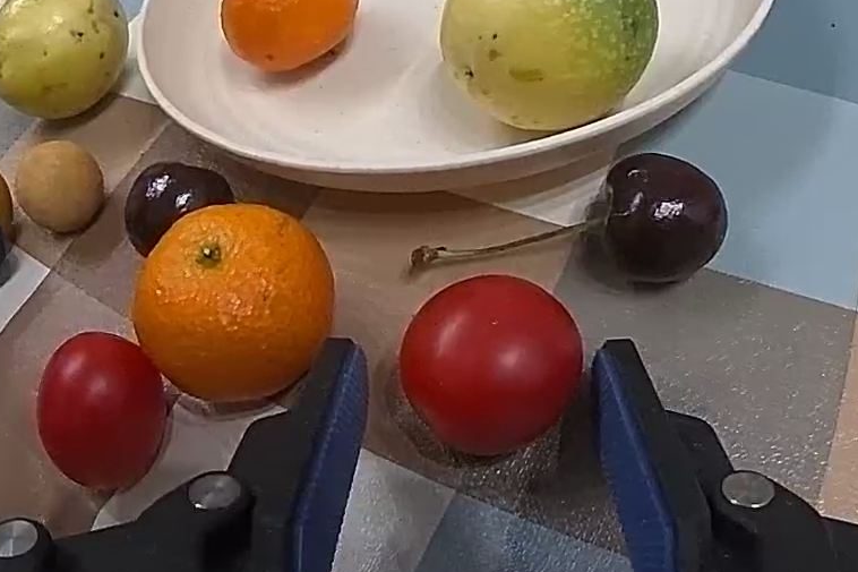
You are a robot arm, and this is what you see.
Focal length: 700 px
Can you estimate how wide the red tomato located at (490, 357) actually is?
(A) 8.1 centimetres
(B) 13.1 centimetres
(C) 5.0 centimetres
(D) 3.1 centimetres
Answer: D
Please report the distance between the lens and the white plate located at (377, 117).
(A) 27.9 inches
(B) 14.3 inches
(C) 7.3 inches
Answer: C
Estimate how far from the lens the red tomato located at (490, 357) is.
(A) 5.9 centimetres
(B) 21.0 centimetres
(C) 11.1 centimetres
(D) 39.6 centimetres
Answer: C
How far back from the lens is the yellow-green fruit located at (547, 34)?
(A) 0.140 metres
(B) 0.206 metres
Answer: A
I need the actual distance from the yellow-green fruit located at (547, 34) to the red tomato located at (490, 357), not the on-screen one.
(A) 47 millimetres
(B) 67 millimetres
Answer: B
